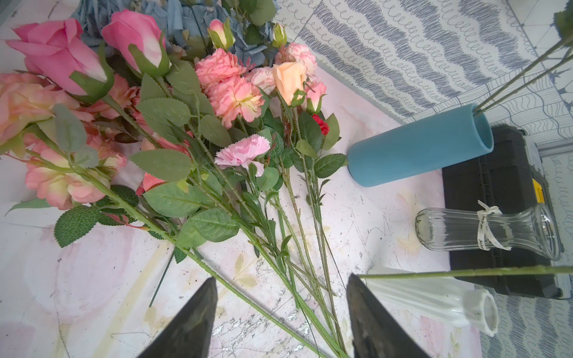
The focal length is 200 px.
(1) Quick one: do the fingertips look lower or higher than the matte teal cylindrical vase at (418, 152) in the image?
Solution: lower
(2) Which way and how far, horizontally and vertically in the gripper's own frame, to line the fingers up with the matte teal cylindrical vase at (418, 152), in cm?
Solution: right 22.1; down 2.9
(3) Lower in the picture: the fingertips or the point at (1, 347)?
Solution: the point at (1, 347)
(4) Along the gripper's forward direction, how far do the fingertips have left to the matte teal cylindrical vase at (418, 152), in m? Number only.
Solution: 0.243
